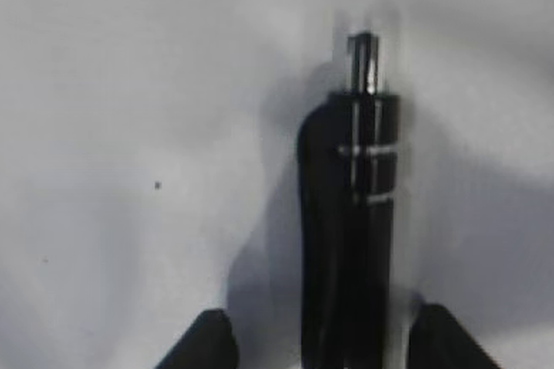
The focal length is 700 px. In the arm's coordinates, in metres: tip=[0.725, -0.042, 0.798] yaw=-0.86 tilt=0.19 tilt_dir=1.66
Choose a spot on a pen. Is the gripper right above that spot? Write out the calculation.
Pen: at (347, 138)
Going straight down, the gripper lands at: (317, 327)
Error right in the picture ≈ 0.005 m
Error up in the picture ≈ 0.035 m
Picture right, in the arm's axes = (cos(yaw), sin(yaw)) = (cos(-0.86), sin(-0.86)) = (0.652, -0.758)
Picture up, in the arm's axes = (-sin(yaw), cos(yaw)) = (0.758, 0.652)
Move = error right * picture right + error up * picture up = 0.005 * (0.652, -0.758) + 0.035 * (0.758, 0.652) = (0.030, 0.019) m
Target = tip + move = (0.725, -0.042) + (0.030, 0.019) = (0.755, -0.023) m
Length of the move = sqrt(0.030^2 + 0.019^2) = 0.036 m
Lined up (within 0.02 m)? 0.036 >= 0.02, so no
